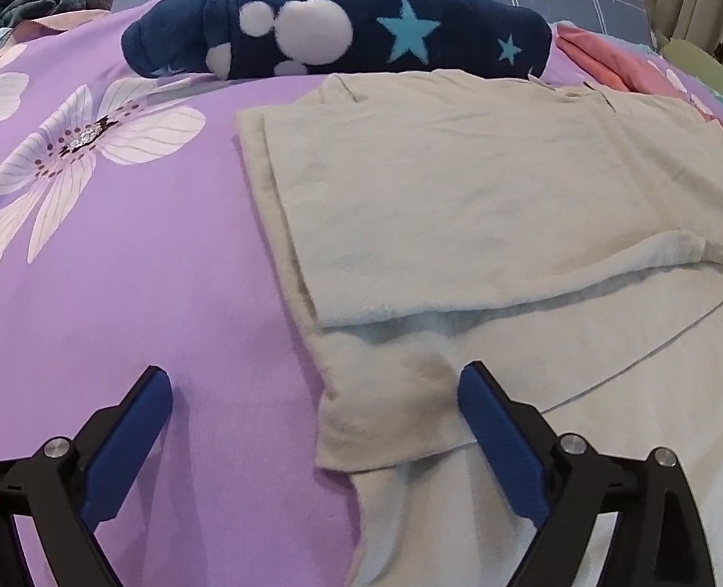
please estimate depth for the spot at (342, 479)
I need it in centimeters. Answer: Looking through the camera, the spot at (342, 479) is about 10.0 centimeters away.
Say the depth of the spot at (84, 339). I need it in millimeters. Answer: From where the picture was taken, the spot at (84, 339) is about 117 millimeters away.
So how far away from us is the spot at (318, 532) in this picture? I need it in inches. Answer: The spot at (318, 532) is at a depth of 3.6 inches.
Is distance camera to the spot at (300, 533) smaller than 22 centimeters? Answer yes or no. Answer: yes
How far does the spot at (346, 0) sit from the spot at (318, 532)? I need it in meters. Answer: The distance of the spot at (318, 532) from the spot at (346, 0) is about 0.334 meters.
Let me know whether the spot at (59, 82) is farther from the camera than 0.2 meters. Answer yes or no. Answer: yes
